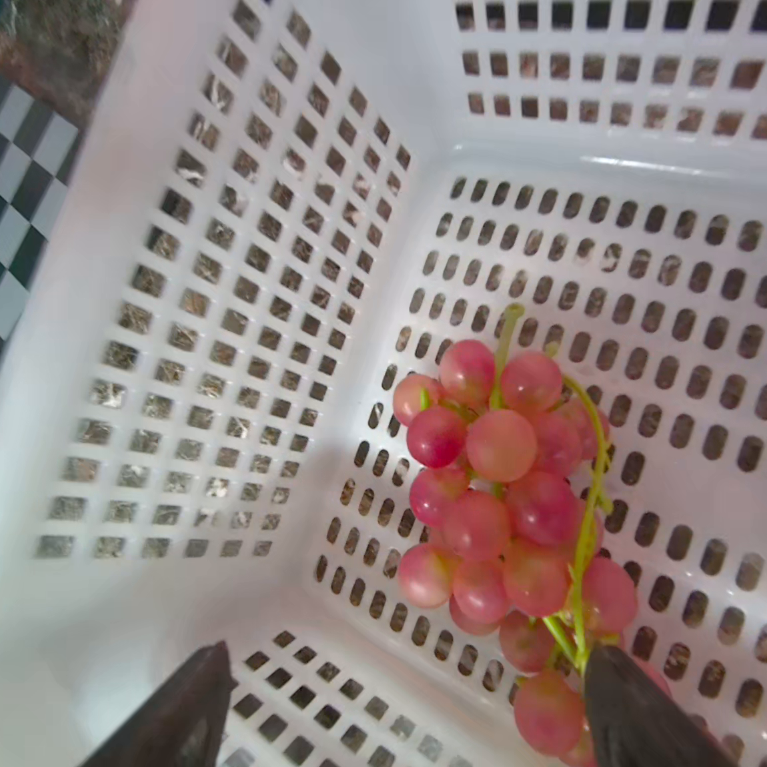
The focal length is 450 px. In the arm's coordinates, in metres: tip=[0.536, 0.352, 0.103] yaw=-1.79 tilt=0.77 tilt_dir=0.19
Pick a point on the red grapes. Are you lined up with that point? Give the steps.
Red grapes: pixel (503, 498)
Going straight down, the gripper lands at: (477, 611)
Error right in the picture ~ 0.017 m
Error up in the picture ~ 0.035 m
Picture right, in the arm's axes = (cos(yaw), sin(yaw)) = (cos(-1.79), sin(-1.79)) = (-0.217, -0.976)
Picture up, in the arm's axes = (-sin(yaw), cos(yaw)) = (0.976, -0.217)
Move = error right * picture right + error up * picture up = 0.017 * (-0.217, -0.976) + 0.035 * (0.976, -0.217) = (0.030, -0.024) m
Target = tip + move = (0.536, 0.352) + (0.030, -0.024) = (0.566, 0.328) m
Distance to move = sqrt(0.030**2 + (-0.024)**2) = 0.038 m
Lined up (within 0.02 m)? 0.038 >= 0.02, so no
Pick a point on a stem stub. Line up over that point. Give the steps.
Stem stub: pixel (510, 318)
Going straight down, the gripper lands at: (477, 611)
Error right in the picture ~ 0.018 m
Error up in the picture ~ 0.096 m
Picture right, in the arm's axes = (cos(yaw), sin(yaw)) = (cos(-1.79), sin(-1.79)) = (-0.217, -0.976)
Picture up, in the arm's axes = (-sin(yaw), cos(yaw)) = (0.976, -0.217)
Move = error right * picture right + error up * picture up = 0.018 * (-0.217, -0.976) + 0.096 * (0.976, -0.217) = (0.090, -0.038) m
Target = tip + move = (0.536, 0.352) + (0.090, -0.038) = (0.626, 0.314) m
Distance to move = sqrt(0.090**2 + (-0.038)**2) = 0.098 m
Lined up before the move (within 0.02 m)? 0.098 >= 0.02, so no
